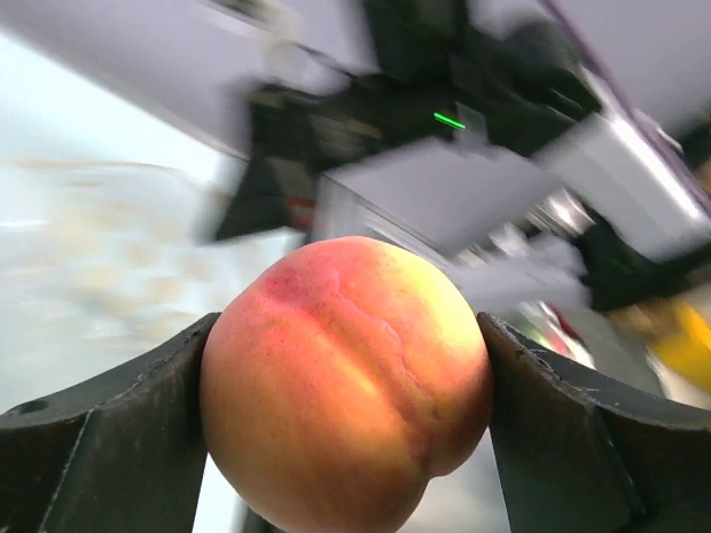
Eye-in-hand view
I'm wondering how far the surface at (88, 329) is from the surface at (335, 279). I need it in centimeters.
Roughly 41.4 centimetres.
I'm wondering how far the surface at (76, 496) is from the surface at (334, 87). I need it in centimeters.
Roughly 26.0 centimetres.
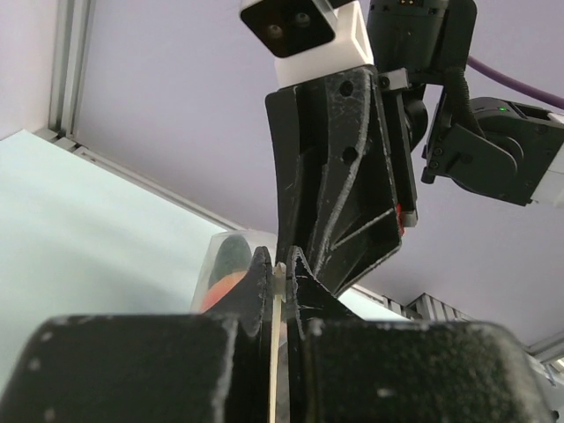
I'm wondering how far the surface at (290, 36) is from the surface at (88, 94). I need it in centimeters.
Roughly 47.1 centimetres.
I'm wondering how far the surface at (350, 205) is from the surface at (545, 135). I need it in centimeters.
Roughly 14.6 centimetres.
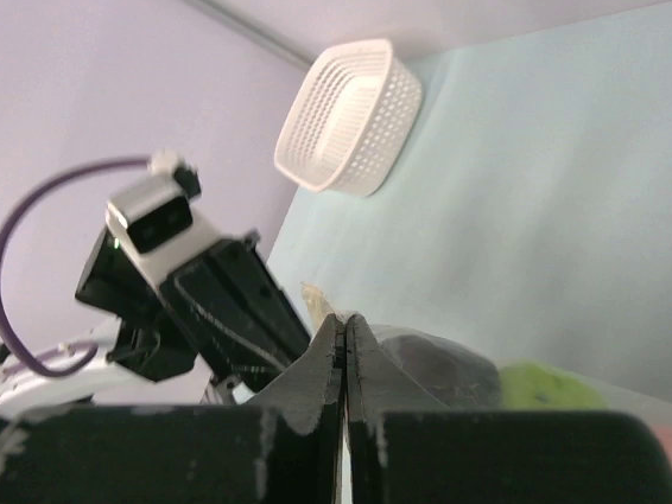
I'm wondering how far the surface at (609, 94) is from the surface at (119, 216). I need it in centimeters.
Roughly 41.6 centimetres.
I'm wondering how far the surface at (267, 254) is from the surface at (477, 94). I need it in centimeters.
Roughly 61.6 centimetres.
